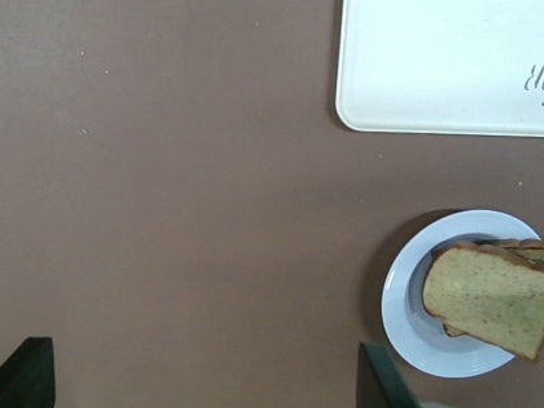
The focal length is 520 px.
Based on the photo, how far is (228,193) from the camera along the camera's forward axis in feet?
1.98

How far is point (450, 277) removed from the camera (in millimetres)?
628

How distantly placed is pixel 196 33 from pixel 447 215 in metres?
0.36

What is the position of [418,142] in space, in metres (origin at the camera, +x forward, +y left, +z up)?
(0.624, -0.174, 0.074)

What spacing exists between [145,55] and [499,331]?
20.42 inches

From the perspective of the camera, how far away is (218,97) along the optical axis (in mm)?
575

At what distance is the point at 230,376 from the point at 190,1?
45.7cm

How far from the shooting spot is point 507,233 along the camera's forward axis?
63.8 centimetres

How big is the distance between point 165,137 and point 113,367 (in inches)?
11.60

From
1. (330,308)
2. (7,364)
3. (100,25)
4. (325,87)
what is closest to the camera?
(7,364)

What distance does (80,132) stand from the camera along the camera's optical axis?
561 millimetres

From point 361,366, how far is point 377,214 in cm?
50.1

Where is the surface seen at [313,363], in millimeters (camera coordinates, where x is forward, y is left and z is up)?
(678, -52, -204)

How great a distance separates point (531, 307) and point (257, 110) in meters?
0.38

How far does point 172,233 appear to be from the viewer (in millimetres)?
607

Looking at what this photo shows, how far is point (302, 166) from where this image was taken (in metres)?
0.61

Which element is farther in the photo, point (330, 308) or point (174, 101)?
point (330, 308)

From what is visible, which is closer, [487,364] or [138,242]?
[138,242]

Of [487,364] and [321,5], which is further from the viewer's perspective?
[487,364]

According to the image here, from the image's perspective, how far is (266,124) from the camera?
591 millimetres

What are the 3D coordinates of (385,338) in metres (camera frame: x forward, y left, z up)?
(0.685, -0.145, -0.173)

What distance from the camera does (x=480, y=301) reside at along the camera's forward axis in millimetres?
625

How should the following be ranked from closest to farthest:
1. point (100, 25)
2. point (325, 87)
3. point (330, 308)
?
point (100, 25), point (325, 87), point (330, 308)
